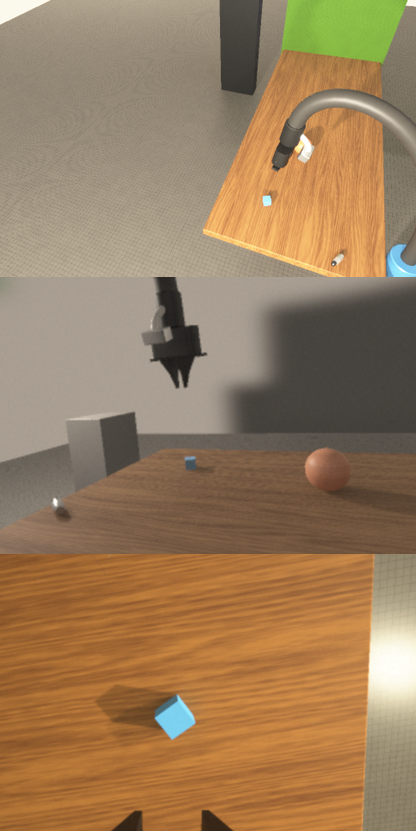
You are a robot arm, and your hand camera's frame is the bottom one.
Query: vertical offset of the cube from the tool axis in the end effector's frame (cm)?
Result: Up by 0.7 cm
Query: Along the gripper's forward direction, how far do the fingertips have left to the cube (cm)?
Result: 15.5 cm
